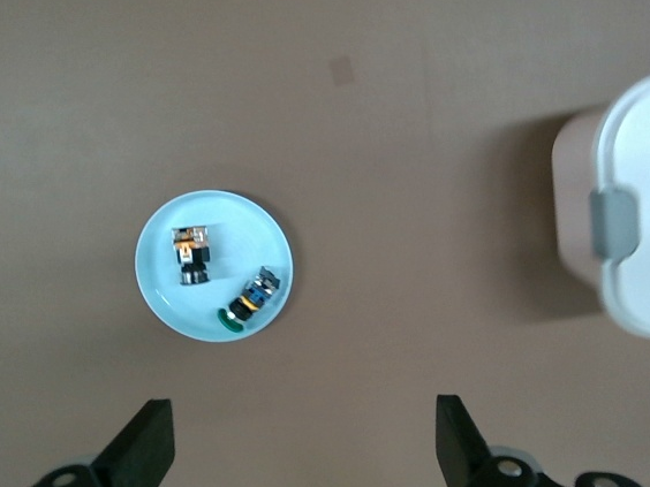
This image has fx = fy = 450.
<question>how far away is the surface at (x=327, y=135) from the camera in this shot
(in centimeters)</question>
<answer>51.7 cm.</answer>
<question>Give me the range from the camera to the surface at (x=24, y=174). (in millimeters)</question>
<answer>525 mm.</answer>
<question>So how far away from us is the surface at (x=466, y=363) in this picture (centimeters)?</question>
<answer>57.5 cm.</answer>
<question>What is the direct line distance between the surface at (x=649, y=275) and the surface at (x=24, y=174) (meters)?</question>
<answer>0.663 m.</answer>
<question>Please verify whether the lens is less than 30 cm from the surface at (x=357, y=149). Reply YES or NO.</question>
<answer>NO.</answer>
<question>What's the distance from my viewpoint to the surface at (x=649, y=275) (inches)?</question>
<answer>15.3 in.</answer>
